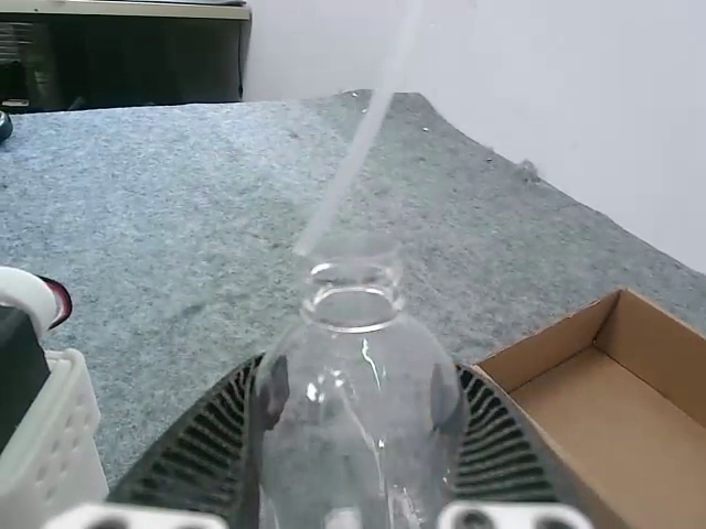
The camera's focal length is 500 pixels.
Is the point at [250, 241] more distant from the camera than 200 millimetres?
Yes
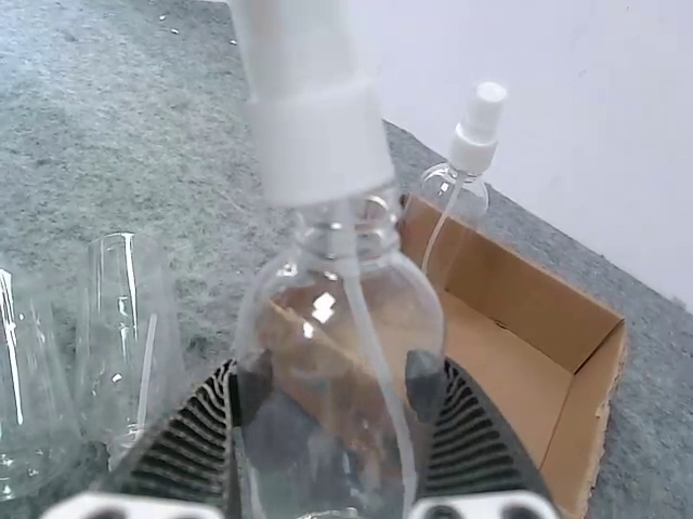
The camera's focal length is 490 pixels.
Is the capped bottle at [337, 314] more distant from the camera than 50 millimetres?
Yes
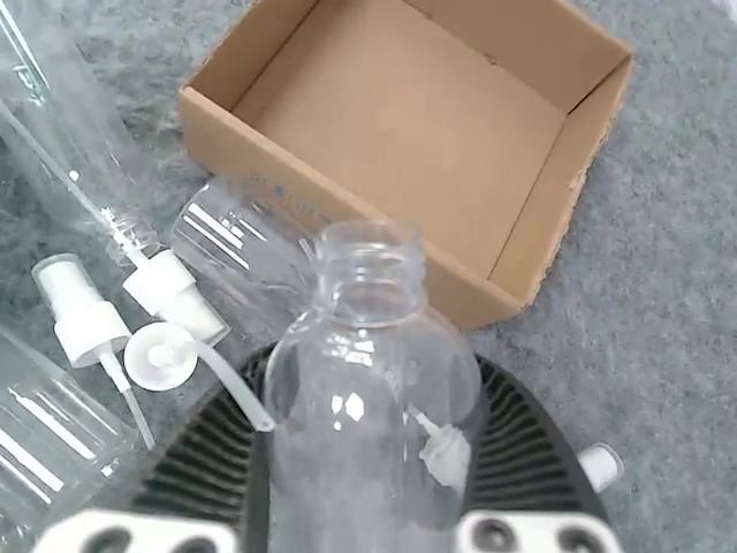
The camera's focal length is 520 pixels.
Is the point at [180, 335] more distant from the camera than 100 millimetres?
Yes
